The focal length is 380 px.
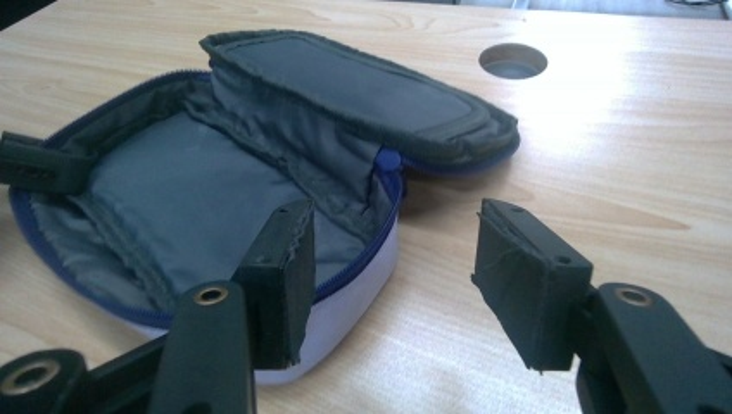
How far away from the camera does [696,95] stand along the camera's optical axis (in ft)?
0.793

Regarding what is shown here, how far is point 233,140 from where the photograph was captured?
9.72 inches

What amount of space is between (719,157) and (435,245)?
0.556ft

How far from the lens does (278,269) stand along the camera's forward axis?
69mm

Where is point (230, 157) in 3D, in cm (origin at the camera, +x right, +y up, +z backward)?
(-8.6, 3.1, -23.8)

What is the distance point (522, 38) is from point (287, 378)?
0.301 m

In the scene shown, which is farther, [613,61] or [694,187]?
[613,61]

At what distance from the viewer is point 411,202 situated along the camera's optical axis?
21.0cm

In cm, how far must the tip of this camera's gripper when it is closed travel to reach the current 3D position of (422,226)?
9.0

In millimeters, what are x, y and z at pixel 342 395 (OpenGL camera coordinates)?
(-9, -77, -152)

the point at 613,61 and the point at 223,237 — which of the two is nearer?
the point at 223,237

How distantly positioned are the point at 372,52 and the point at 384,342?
238mm

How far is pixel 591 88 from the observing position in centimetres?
25.6

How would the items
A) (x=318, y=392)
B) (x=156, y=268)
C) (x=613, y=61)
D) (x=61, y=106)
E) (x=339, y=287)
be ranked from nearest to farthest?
1. (x=339, y=287)
2. (x=318, y=392)
3. (x=156, y=268)
4. (x=613, y=61)
5. (x=61, y=106)

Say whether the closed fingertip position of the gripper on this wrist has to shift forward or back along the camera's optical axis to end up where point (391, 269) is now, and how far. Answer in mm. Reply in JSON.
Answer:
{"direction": "forward", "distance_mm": 63}

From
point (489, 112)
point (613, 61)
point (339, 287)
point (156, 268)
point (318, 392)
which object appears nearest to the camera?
point (339, 287)

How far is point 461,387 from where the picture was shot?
15.0 centimetres

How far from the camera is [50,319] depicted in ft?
0.610

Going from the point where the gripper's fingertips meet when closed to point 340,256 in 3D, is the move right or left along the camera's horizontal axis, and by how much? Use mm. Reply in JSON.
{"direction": "left", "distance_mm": 21}

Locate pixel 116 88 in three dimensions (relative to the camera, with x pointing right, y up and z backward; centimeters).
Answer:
(-21.1, 10.0, -31.6)

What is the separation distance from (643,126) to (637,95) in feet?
0.105

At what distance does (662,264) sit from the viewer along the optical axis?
174mm

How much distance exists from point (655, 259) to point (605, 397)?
0.489 feet

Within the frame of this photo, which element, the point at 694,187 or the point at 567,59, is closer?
the point at 694,187

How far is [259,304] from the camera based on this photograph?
0.070m

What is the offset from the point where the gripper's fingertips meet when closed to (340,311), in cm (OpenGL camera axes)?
(-1.8, -3.2, -2.4)

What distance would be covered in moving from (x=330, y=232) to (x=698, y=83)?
26.4cm
